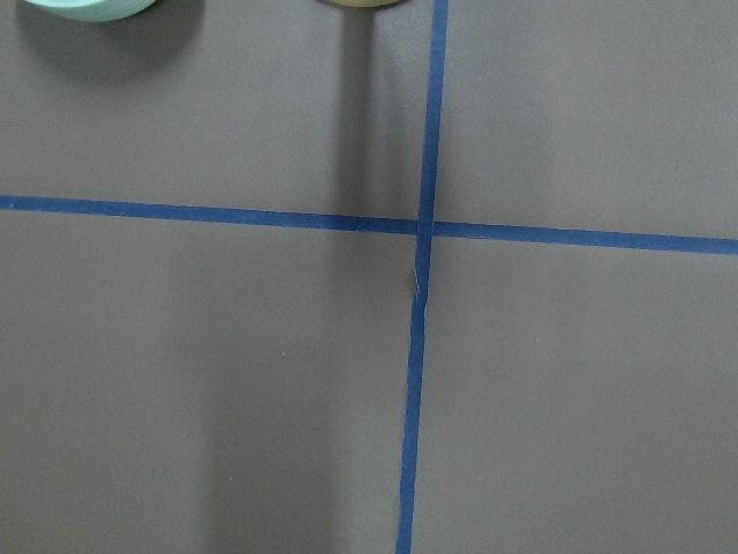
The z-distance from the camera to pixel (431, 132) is 359 millimeters.
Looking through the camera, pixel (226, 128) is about 365 millimeters away.
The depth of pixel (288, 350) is 359 millimeters.
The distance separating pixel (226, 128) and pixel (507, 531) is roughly 328 millimeters.
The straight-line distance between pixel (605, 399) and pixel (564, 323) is 56 millimeters.
